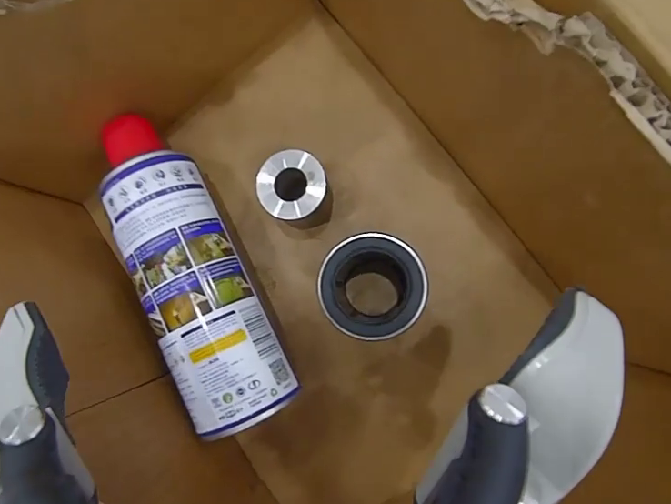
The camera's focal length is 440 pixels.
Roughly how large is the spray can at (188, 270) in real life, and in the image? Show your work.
Real size ≈ 19.7 cm
Opposite edges: (121, 114), (254, 425)
Size in pixels = sqrt((254 - 121)^2 + (425 - 114)^2) = 338 px
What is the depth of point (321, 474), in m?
0.28
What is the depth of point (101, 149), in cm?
27.7
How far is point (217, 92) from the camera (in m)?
0.29
